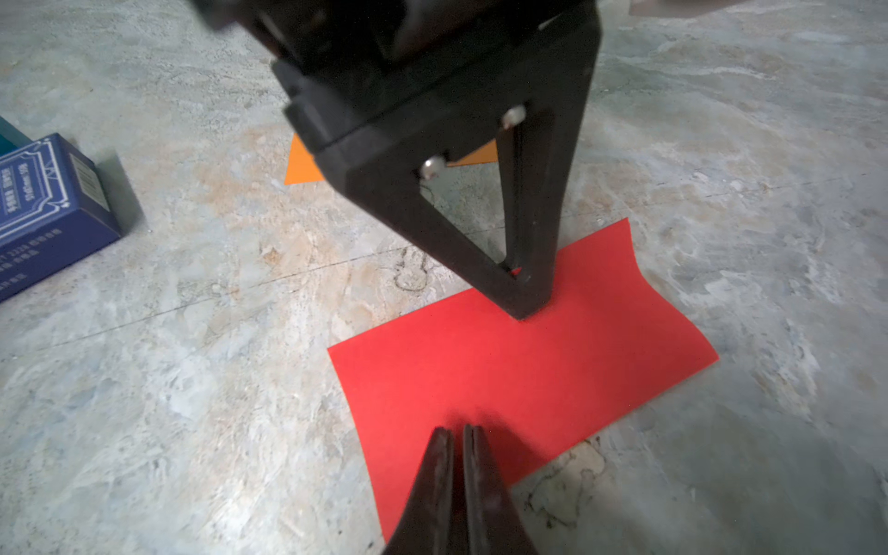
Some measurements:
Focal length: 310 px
Input: The red paper @ <504, 379>: nearer than 0.045 m to the end effector's fingertips? Answer yes or no.
Output: Yes.
